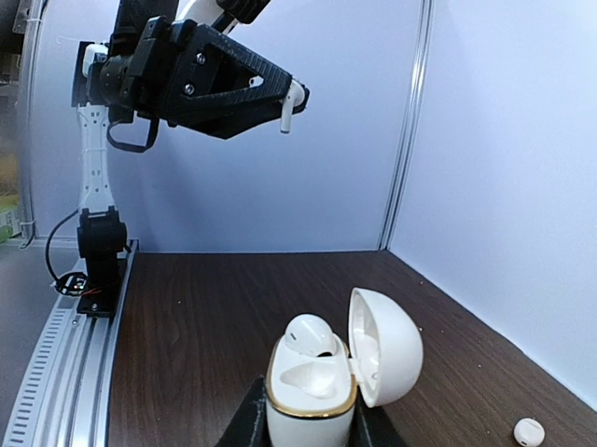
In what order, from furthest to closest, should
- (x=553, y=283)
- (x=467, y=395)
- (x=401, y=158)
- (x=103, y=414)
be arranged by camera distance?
(x=401, y=158) > (x=553, y=283) > (x=467, y=395) > (x=103, y=414)

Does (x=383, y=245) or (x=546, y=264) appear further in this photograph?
(x=383, y=245)

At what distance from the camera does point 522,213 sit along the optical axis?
21.62 inches

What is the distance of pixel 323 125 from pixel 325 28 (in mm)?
257

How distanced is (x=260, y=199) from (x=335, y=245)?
0.904 feet

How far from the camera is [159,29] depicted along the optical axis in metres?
0.161

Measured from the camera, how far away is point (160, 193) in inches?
27.57

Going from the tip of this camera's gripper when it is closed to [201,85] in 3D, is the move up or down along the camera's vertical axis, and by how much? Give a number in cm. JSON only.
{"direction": "up", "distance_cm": 13.9}

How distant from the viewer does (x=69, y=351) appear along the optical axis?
338 millimetres

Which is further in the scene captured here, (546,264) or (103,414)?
(546,264)

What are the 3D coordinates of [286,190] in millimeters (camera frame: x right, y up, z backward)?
(-42, 80, -816)

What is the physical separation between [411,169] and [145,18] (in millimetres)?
817

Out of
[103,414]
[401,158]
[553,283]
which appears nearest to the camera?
[103,414]

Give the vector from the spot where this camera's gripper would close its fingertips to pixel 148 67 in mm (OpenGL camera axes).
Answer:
(-97, 150, -72)

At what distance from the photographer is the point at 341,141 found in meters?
0.824

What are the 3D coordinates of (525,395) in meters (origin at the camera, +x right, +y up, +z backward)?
(0.371, -0.290, -0.381)

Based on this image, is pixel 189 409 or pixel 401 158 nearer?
pixel 189 409

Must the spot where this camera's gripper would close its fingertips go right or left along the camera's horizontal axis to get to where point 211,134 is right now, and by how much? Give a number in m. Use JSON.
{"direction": "left", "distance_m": 0.067}

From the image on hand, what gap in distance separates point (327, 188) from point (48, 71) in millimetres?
775

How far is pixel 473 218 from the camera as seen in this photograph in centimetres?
67.8

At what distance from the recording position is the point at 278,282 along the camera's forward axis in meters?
0.658

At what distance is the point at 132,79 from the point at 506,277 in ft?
2.353

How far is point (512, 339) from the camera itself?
0.540 m

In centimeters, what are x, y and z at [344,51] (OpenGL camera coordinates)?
(10.8, 44.0, -73.5)

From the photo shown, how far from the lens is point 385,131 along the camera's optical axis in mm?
862

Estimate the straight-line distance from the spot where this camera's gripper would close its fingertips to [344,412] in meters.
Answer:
0.031

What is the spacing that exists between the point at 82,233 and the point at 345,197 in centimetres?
67.0
